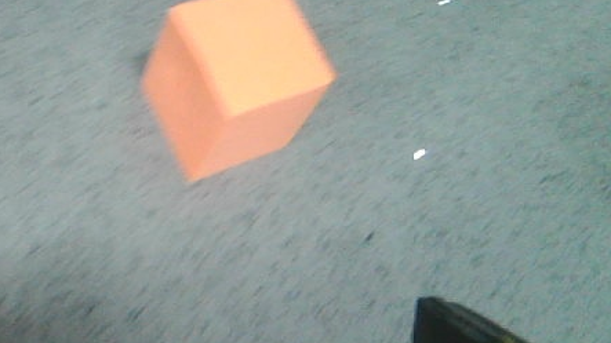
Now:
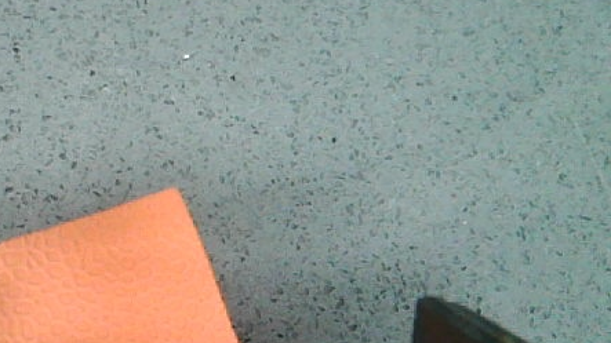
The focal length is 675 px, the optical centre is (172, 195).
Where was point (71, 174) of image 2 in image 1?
hidden
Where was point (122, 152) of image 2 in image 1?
hidden
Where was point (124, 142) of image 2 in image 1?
hidden
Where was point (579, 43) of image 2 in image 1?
out of view
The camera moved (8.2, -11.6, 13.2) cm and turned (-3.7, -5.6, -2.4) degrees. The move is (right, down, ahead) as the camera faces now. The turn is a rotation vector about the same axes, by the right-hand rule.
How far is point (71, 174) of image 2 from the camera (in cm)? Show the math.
Same point in image 1: hidden, so can't triangulate
Estimated depth: about 24.0 cm
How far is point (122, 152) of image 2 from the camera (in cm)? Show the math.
Same point in image 1: hidden, so can't triangulate
Estimated depth: about 24.6 cm
